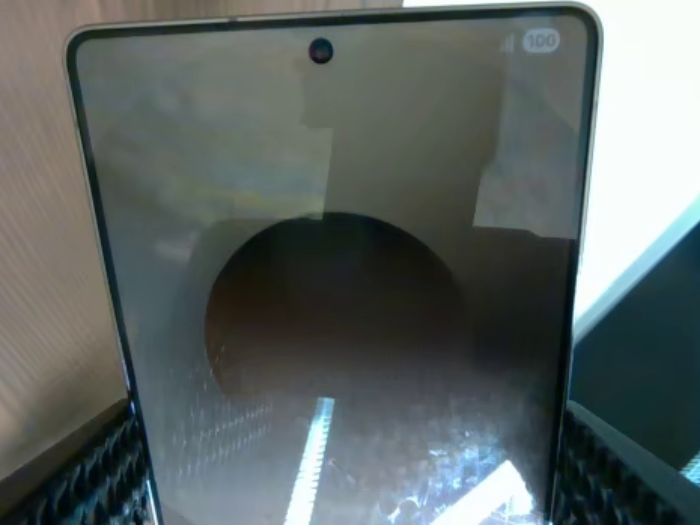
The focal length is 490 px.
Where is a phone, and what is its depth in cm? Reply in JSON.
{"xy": [336, 155], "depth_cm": 7.5}
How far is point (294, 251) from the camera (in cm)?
8.0
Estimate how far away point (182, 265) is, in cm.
8.1
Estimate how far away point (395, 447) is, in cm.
8.9
